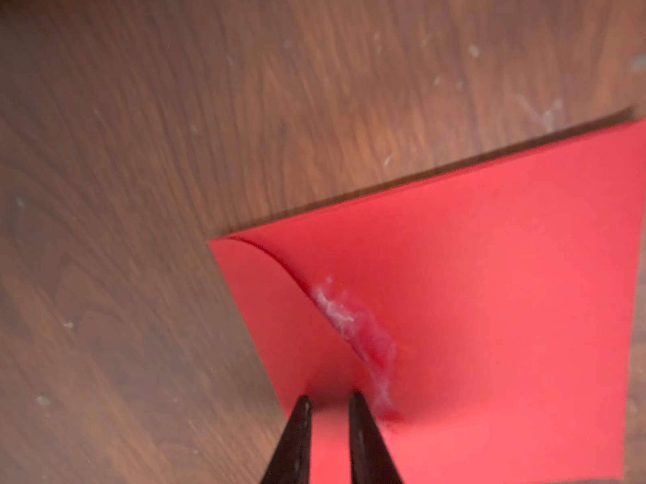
Could you work out the distance between pixel [512, 434] and the red envelope at [496, 313]? Roughly is fine. Tell me briefly. Straight line: 46 millimeters.
Tell me the distance from the camera to the red envelope at [496, 313]. Roughly is fine. Tell me briefly. Looks like 74 millimeters.
What's the depth of pixel [482, 279] in this frame? Roughly is fine. Tell me briefly. Roughly 72 millimeters from the viewpoint.
Give me the range from the camera to pixel [512, 434]. Roughly is fine. Answer in a sentence. It's about 87 millimeters away.
